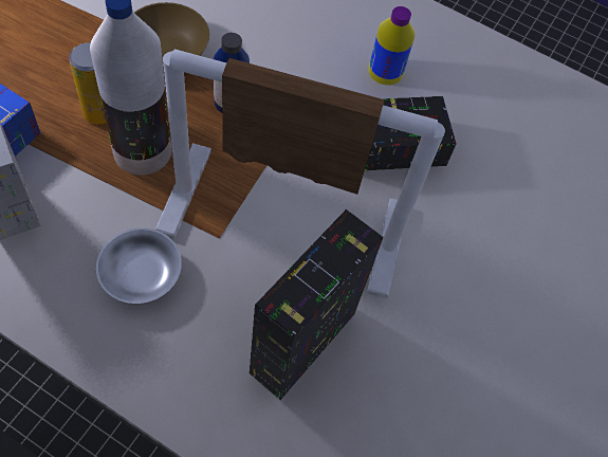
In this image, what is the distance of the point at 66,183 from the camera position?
3.662 ft

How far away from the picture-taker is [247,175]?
115.0 centimetres

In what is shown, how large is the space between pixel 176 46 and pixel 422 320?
1.997ft

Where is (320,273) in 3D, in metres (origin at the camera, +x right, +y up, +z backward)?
(0.019, -0.049, -0.828)

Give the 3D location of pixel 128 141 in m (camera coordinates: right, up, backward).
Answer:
(-0.246, 0.123, -1.057)

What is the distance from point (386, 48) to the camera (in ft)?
3.906

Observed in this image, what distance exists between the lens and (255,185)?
1.144 m

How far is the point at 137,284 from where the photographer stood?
1.045 metres

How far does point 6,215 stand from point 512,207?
737mm

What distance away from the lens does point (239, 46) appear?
42.79 inches

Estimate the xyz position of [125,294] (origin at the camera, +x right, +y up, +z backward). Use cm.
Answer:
(-24.2, -8.9, -103.1)

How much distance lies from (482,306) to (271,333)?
1.250ft

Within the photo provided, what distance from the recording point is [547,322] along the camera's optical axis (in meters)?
1.077

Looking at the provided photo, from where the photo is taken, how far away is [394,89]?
1.260m

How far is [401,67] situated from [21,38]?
629 millimetres

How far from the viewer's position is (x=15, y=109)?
1.078 metres
